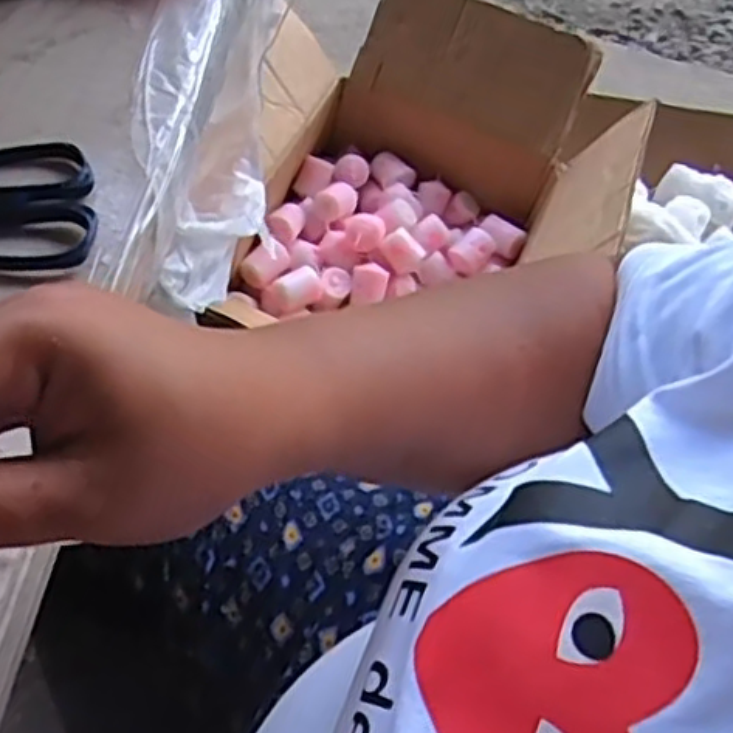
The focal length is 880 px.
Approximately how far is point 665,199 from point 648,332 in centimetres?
96.0

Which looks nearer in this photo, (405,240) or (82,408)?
(82,408)

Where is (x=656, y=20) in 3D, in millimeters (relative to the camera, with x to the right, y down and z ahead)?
(638, -766, 1971)

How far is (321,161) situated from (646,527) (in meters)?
0.82

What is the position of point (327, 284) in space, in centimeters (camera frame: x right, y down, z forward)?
(-4.1, -8.6, 91.9)

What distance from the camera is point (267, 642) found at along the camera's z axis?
45.9 cm

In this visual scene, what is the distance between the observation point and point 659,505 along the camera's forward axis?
23.1 cm

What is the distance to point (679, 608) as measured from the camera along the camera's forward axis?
0.20 m

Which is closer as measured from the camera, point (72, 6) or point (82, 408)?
point (82, 408)

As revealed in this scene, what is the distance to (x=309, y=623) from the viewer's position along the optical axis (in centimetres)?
45.3

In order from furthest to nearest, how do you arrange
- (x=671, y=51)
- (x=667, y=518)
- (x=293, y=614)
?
(x=671, y=51)
(x=293, y=614)
(x=667, y=518)

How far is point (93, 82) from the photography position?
1.539 ft

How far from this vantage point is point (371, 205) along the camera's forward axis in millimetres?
1012

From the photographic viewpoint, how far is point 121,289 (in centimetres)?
41.5

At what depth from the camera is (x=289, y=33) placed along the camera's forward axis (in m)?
0.90

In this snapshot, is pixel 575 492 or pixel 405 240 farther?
pixel 405 240

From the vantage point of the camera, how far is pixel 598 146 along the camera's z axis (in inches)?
35.91

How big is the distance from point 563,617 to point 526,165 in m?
0.85

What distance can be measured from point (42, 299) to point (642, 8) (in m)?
2.07

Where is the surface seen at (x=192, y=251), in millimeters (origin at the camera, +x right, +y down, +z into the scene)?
(-104, -68, 515)

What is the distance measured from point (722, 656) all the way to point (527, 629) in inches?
1.79

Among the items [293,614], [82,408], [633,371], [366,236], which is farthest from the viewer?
[366,236]

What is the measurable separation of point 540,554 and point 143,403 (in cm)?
10.6
